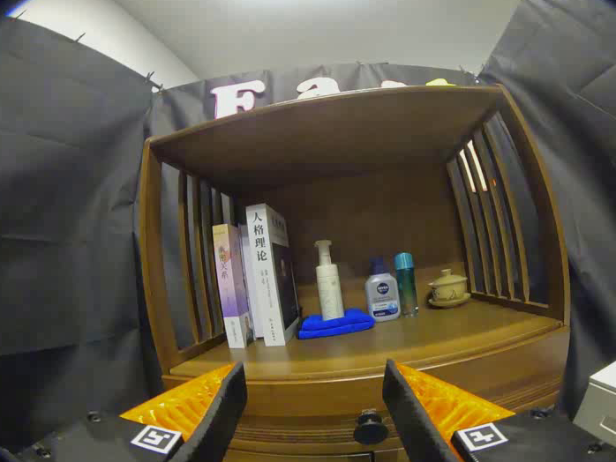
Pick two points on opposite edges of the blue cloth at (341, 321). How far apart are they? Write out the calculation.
Actual span ≈ 12.9 cm
Endpoints: (299, 329), (371, 317)
Span in the image = √((371 - 299)² + (329 - 317)²) = 73 px
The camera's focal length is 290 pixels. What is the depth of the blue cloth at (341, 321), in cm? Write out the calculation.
Distance = focal length × actual span / span in the image = 290 × 12.9 / 73 = 51.2 cm
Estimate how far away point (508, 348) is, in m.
0.277
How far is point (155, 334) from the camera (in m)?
0.332
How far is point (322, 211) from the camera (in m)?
0.679
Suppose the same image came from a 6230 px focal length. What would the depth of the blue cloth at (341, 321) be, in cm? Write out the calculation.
Distance = focal length × actual span / span in the image = 6230 × 12.9 / 73 = 1100.9 cm
